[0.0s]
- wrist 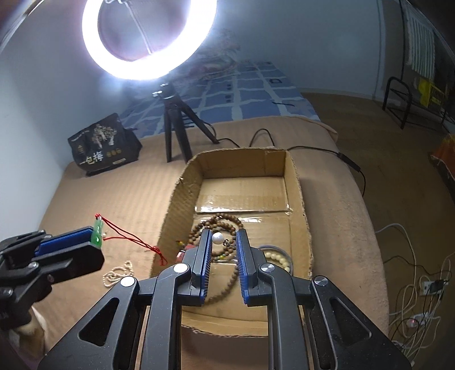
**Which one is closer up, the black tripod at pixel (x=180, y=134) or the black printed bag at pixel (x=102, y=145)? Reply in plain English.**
The black tripod sits closer.

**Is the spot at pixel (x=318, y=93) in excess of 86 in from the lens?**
Nope

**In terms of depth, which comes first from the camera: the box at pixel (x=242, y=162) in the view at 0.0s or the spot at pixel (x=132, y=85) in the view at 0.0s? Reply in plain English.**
The nearer one is the box at pixel (x=242, y=162) in the view at 0.0s.

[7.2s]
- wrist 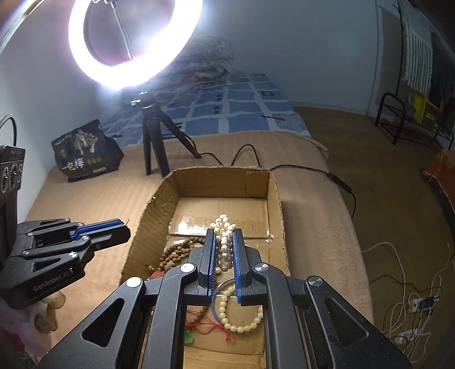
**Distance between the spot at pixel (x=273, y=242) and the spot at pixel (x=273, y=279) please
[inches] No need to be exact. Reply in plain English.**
6 in

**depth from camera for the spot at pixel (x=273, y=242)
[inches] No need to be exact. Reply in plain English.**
The spot at pixel (x=273, y=242) sits about 8 in away.

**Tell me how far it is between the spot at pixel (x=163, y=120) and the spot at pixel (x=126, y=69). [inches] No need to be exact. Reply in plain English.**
Estimated: 5 in.

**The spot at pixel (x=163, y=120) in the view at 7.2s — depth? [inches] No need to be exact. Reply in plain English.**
Maybe 11 in.

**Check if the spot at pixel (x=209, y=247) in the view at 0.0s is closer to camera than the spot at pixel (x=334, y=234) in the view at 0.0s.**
Yep

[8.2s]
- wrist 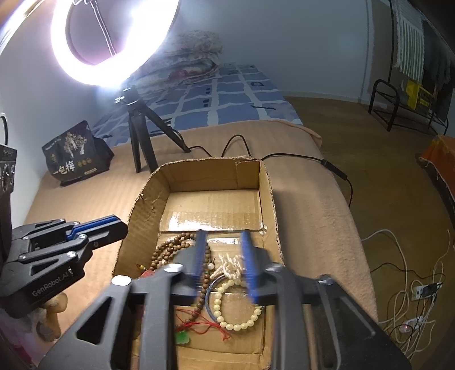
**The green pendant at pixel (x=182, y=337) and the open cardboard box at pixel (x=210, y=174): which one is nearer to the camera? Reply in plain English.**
Should be the green pendant.

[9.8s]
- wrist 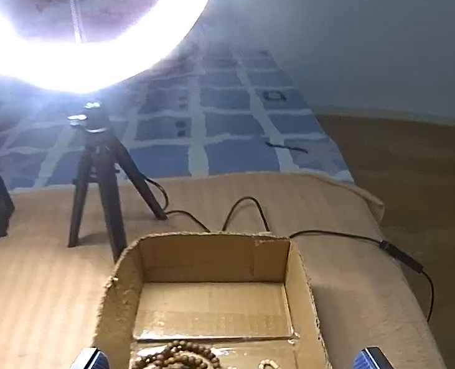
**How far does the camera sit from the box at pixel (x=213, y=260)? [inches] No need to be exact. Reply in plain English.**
Somewhere near 15 in.

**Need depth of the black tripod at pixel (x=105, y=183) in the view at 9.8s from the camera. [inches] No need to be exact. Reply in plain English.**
About 15 in from the camera.

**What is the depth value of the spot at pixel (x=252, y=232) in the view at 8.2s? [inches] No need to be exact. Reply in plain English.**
Its depth is about 9 in.

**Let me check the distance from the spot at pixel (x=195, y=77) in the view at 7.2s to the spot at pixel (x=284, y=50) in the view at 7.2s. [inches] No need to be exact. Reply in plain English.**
Somewhere around 33 in.

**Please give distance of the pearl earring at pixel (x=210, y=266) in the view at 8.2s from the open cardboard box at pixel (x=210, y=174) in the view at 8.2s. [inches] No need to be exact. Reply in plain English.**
Roughly 5 in.

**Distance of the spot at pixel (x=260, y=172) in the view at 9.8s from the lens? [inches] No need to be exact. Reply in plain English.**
It's about 24 in away.

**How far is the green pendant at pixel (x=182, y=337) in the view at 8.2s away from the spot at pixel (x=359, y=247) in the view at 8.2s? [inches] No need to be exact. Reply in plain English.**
Straight line: 11 in.

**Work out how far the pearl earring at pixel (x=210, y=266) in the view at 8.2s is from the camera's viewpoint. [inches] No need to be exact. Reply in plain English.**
The pearl earring at pixel (x=210, y=266) in the view at 8.2s sits about 8 in away.

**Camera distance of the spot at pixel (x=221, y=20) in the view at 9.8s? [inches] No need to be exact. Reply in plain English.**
It's roughly 59 in from the lens.

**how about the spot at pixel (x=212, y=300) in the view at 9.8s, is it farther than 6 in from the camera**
Yep

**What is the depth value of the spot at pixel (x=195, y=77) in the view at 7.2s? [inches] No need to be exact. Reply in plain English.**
Roughly 33 in from the viewpoint.

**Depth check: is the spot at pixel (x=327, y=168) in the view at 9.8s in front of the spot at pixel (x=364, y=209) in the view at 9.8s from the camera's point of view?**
Nope

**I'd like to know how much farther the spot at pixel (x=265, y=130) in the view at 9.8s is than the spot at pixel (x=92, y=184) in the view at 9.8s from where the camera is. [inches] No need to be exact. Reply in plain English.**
I'd say 7 in.

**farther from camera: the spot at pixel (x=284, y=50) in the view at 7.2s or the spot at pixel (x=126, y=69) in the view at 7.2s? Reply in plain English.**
The spot at pixel (x=284, y=50) in the view at 7.2s, it's more distant.

